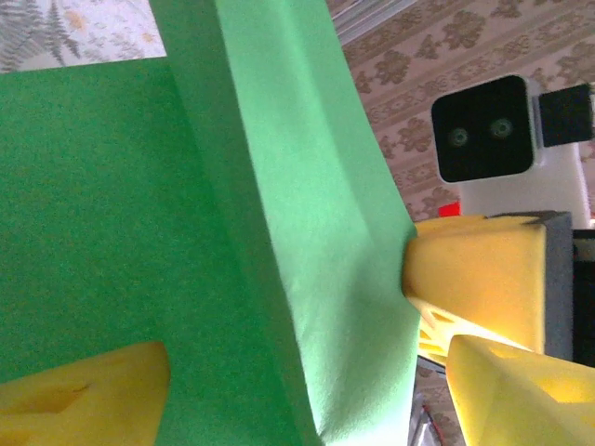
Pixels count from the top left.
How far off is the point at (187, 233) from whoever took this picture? ~9.5 centimeters.
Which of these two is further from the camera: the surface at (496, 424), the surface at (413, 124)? The surface at (413, 124).
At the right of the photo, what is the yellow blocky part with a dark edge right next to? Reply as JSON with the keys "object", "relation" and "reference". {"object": "yellow blocky part with a dark edge", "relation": "next to", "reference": "raised green strip"}
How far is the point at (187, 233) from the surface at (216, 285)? ~1.6 centimeters.
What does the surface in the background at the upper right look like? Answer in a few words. Beige with a brown floral pattern
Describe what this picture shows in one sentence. A close view of a green surface with a lighter green raised strip across it, yellow gripper fingers at the bottom corners, and another yellow, white and black device at the right in front of a floral background.
